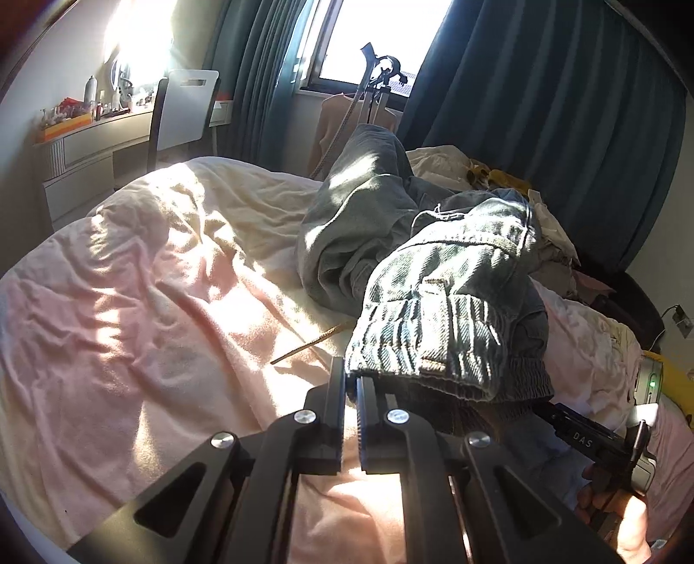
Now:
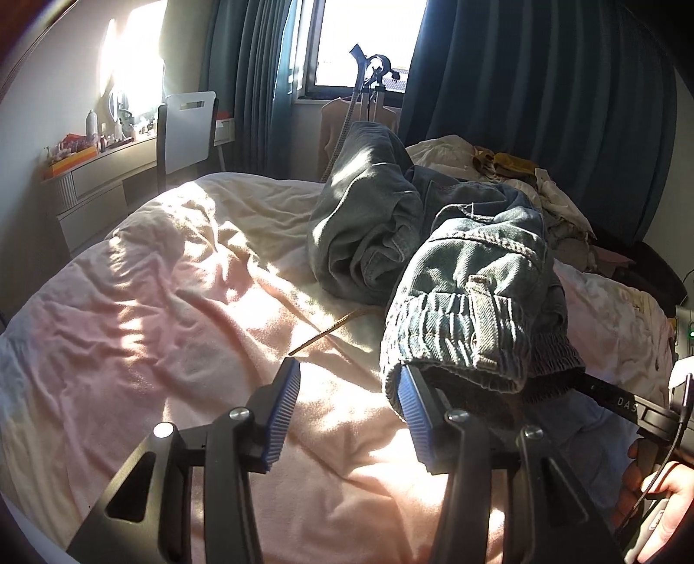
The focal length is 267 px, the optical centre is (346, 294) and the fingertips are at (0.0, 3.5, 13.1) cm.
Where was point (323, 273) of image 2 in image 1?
[311, 281]
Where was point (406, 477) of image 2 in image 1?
[385, 497]
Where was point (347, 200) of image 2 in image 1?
[346, 209]
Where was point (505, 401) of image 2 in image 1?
[487, 422]
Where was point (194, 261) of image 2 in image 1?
[177, 251]
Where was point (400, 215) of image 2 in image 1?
[398, 233]
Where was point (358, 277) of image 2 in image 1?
[347, 288]
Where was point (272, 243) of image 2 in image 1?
[260, 240]
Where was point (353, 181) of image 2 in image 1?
[354, 190]
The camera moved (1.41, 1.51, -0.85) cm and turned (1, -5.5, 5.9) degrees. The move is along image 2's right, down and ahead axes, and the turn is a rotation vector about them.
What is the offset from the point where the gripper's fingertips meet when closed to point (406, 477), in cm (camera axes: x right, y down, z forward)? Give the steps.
Match in image 1: (385, 497)
Lens distortion: too large to triangulate
Estimated depth ≈ 14.6 cm
Right of the camera ≈ 4.0 cm
Down from the camera ≈ 12.3 cm
From the fingertips = (right, down, depth) − fingertips = (4.0, 12.3, 14.6) − (0.0, 3.5, 13.1) = (4.0, 8.8, 1.5) cm
Between the fingers? no
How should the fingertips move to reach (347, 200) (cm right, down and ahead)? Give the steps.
Match in image 1: (346, 209)
Lens distortion: small
Without the rotation = (346, 209) rotated by (-1, 5.5, -5.9) degrees = (363, 213)
Parallax in x = 363 − 347 = 16 px
Pixels from centre = 363 − 346 = 17 px
Depth = (focal length × move right − pixels from centre × move ahead) ÷ parallax = (267 × 1.41 − 17 × (-0.85)) ÷ 16 = (376.47 − (-14.45)) ÷ 16 = 390.92 ÷ 16 = 24.4 cm
Right of the camera ≈ 0.1 cm
Down from the camera ≈ -9.1 cm
From the fingertips = (right, down, depth) − fingertips = (0.1, -9.1, 24.4) − (0.0, 3.5, 13.1) = (0.1, -12.6, 11.3) cm
Between the fingers? no
